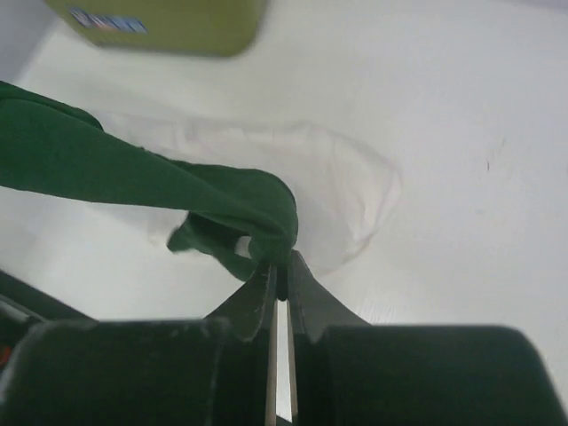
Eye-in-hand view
Prompt: Which is the more distant of pixel 459,277 and pixel 145,48?
[A] pixel 145,48 [B] pixel 459,277
Response: A

Prompt: Give me the direct distance from pixel 445,175 to pixel 459,277.
[A] 13.1 inches [B] 6.1 inches [C] 2.8 inches
Response: B

Prompt: Checking: how far is pixel 479,72 from my camera right now?
[A] 39.8 inches [B] 22.4 inches
Response: B

Prompt: Quick sanity check: pixel 463,74 more than 10 inches out from the camera?
[A] No [B] Yes
Response: B

Prompt: Please tell me the depth of pixel 445,175 as seen from the camera.
[A] 7.6 inches [B] 20.3 inches [C] 12.4 inches
Response: B

Prompt: I'd like the distance from the camera to pixel 159,33.
[A] 37.9 inches [B] 20.4 inches
Response: B

